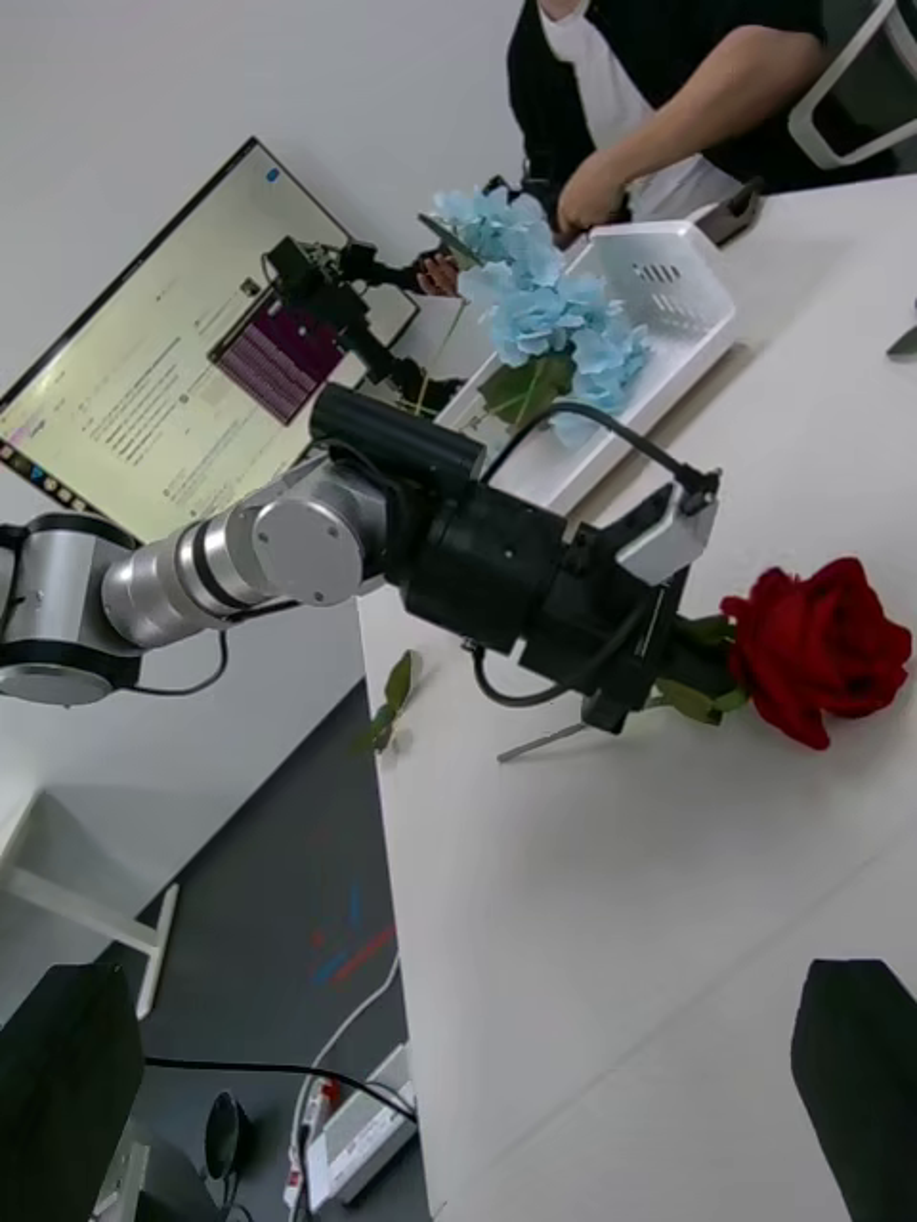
Operator: If the arm on the image's right takes whichever of the two is further right, which does it take, the monitor or the rose @ (816, 650)?
Robot: The rose
Operator: Between saying the monitor is on the photo's right and saying it is on the photo's left, which is accurate, the first or the second?
Robot: The second
Operator: Would the rose @ (816, 650) survive a crop that discards the left half of the image?
Robot: Yes
Operator: If a level laser beam moves downward across the image from its top, which of the monitor or the rose @ (816, 650) does it cross first?
Robot: The monitor
Operator: If the camera's view of one object were obstructed by the other after lining them up, which would be doing the obstructing, the monitor or the rose @ (816, 650)?
Robot: The rose
